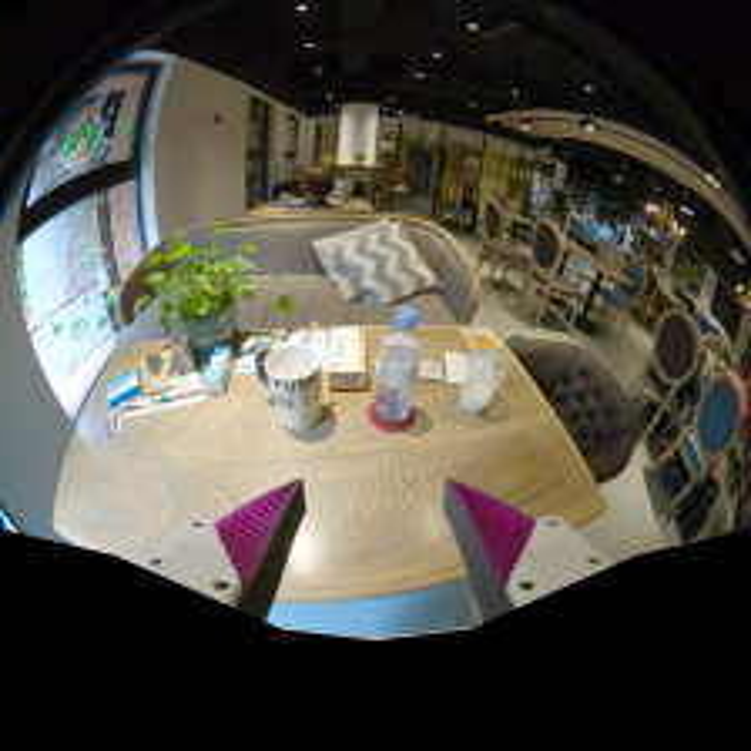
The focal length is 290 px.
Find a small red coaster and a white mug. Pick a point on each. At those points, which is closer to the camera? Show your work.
Small red coaster: at (380, 424), depth ≈ 53.1 cm
White mug: at (296, 383), depth ≈ 42.3 cm
Comparison: 42.3 < 53.1
Closer to the camera: white mug
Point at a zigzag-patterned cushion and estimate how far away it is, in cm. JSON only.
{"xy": [377, 259], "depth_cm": 130.2}
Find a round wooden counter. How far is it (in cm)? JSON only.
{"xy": [202, 487], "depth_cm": 38.6}
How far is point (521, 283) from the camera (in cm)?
328.7
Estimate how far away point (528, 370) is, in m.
0.973
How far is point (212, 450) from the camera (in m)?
0.443
